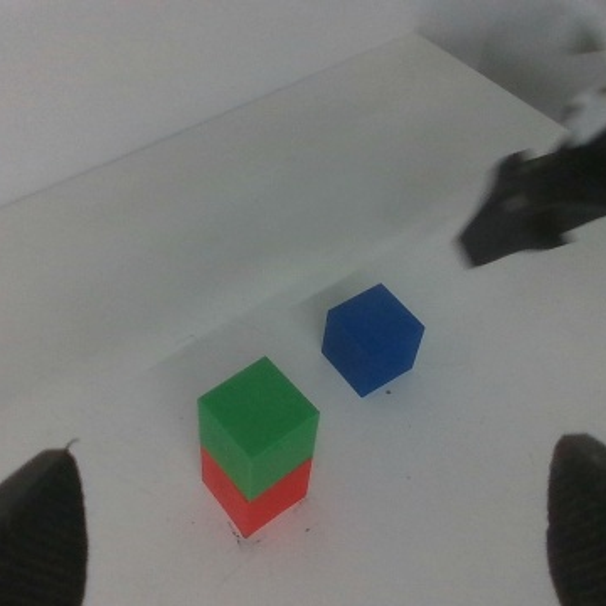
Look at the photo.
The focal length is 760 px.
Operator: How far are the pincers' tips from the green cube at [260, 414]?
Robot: The fingertips are 30.0 centimeters from the green cube at [260, 414].
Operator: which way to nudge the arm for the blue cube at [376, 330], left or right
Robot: Easy: right.
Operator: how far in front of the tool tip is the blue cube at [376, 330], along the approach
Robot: The blue cube at [376, 330] is 38.2 centimeters ahead.
